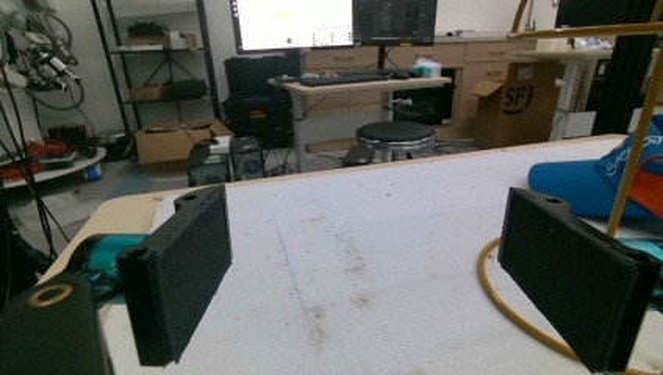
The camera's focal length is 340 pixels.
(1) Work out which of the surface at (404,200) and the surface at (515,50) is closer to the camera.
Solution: The surface at (404,200) is closest.
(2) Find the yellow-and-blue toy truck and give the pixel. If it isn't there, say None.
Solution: None
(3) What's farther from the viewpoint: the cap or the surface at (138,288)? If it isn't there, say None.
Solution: Probably the cap.
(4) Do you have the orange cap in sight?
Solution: No.
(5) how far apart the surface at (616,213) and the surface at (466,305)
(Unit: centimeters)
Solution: It's about 11.7 cm.
